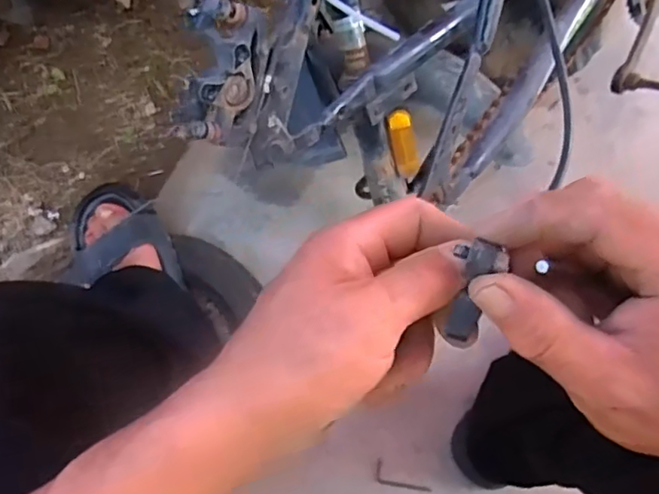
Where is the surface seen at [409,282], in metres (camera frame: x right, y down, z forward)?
(0.031, 0.014, 0.232)

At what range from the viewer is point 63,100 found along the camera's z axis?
0.945 meters

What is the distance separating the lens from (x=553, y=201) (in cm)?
21.9

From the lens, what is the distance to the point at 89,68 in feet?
3.138

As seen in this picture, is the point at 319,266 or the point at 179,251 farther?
the point at 179,251

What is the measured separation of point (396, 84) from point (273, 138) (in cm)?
13.5

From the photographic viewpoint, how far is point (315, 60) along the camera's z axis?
575 mm

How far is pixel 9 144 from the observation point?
3.011ft

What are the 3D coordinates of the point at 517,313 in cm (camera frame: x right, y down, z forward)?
(7.0, 2.5, 22.4)

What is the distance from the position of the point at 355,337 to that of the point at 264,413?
1.76 inches

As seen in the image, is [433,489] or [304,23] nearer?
[304,23]

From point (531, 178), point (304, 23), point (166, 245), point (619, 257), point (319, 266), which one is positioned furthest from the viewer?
point (531, 178)

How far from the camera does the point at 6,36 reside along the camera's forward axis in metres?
0.943

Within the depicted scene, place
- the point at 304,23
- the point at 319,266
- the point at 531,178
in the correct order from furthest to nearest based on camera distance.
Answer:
the point at 531,178
the point at 304,23
the point at 319,266

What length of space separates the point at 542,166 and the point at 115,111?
2.159 feet

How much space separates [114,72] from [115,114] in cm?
7.3

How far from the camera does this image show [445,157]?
13.65 inches

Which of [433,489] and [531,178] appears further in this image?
[531,178]

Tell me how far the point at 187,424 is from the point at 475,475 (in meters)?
0.607

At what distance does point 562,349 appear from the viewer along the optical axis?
0.717 ft

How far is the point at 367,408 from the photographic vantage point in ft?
2.573

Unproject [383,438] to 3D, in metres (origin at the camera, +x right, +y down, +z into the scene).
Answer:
(0.071, 0.250, 0.783)

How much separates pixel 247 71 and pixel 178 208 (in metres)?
0.505
